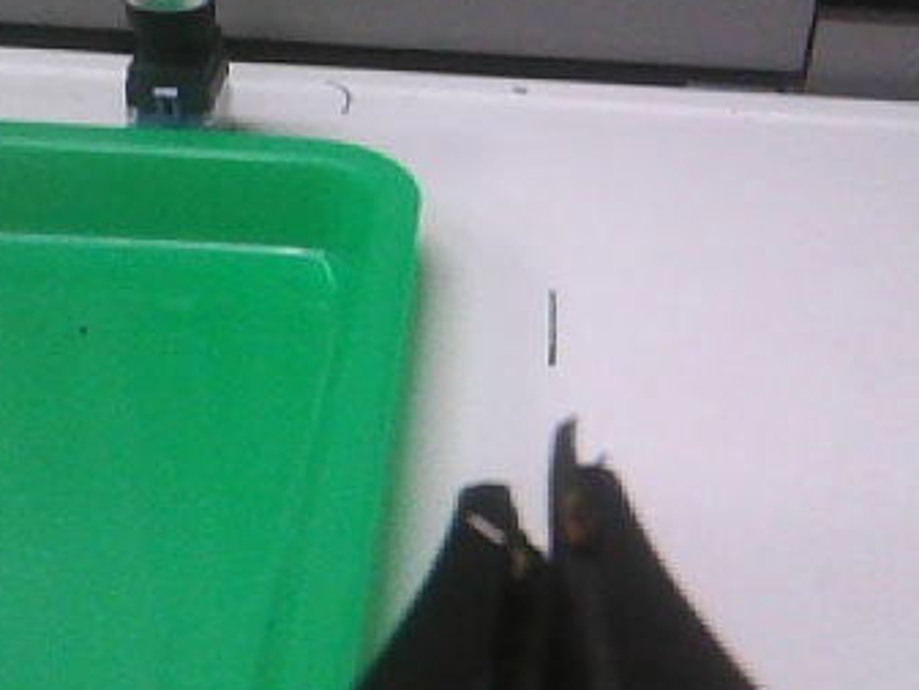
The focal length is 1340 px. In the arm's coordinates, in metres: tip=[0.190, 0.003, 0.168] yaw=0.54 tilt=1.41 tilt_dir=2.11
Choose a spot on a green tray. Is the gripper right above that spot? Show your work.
Green tray: pixel (25, 407)
Spot straight below the gripper: below the picture
Error right in the picture: about -0.134 m
Error up in the picture: about 0.200 m
Picture right, in the arm's axes = (cos(yaw), sin(yaw)) = (cos(0.54), sin(0.54)) = (0.858, 0.514)
Picture up, in the arm's axes = (-sin(yaw), cos(yaw)) = (-0.514, 0.858)
Move = error right * picture right + error up * picture up = -0.134 * (0.858, 0.514) + 0.200 * (-0.514, 0.858) = (-0.218, 0.103) m
New position = tip + move = (0.190, 0.003) + (-0.218, 0.103) = (-0.028, 0.106) m
Distance to move = sqrt((-0.218)^2 + 0.103^2) = 0.241 m
Lined up (within 0.02 m)? 0.241 >= 0.02, so no
